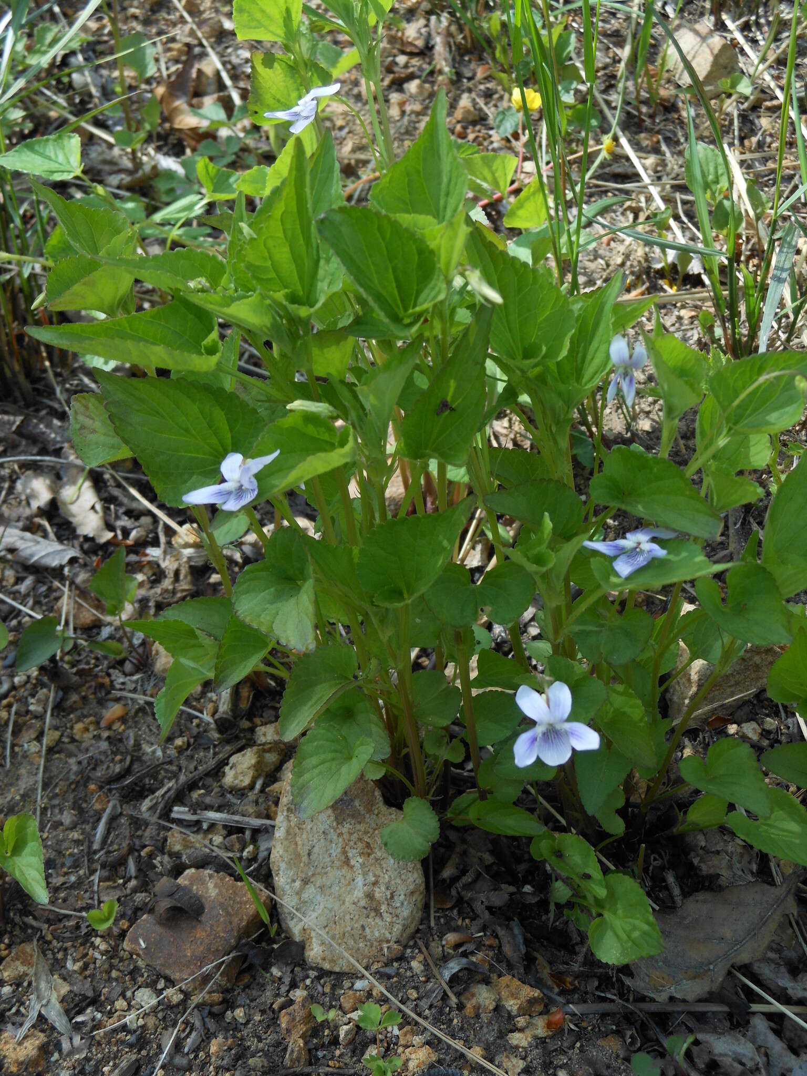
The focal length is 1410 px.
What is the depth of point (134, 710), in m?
0.408
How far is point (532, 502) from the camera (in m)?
0.294
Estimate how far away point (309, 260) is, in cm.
27.4
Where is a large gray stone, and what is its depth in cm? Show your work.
Location: (343, 878)
Edges: (287, 779), (367, 962)
Size in the image = √((367 − 287)² + (962 − 779)²) = 200 px
Real size ≈ 4.9 cm
Distance from the camera = focal length × real size ÷ size in the image = 1410 × 4.9 ÷ 200 = 34.5 cm
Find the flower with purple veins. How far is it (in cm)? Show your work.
Location: (233, 483)
Edges: (186, 504), (279, 452)
Size in the image = √((279 − 186)² + (504 − 452)²) = 107 px
Real size ≈ 2.1 cm
Distance from the camera = focal length × real size ÷ size in the image = 1410 × 2.1 ÷ 107 = 27.7 cm
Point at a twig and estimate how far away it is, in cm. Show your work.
Location: (220, 818)
Edges: (171, 813), (273, 824)
Size in the image = √((273 − 171)² + (824 − 813)²) = 103 px
Real size ≈ 2.7 cm
Distance from the camera = focal length × real size ÷ size in the image = 1410 × 2.7 ÷ 103 = 37.0 cm
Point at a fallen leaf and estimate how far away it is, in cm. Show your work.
Location: (711, 938)
Edges: (638, 990), (799, 876)
Size in the image = √((799 − 638)² + (990 − 876)²) = 197 px
Real size ≈ 4.7 cm
Distance from the camera = focal length × real size ÷ size in the image = 1410 × 4.7 ÷ 197 = 33.6 cm
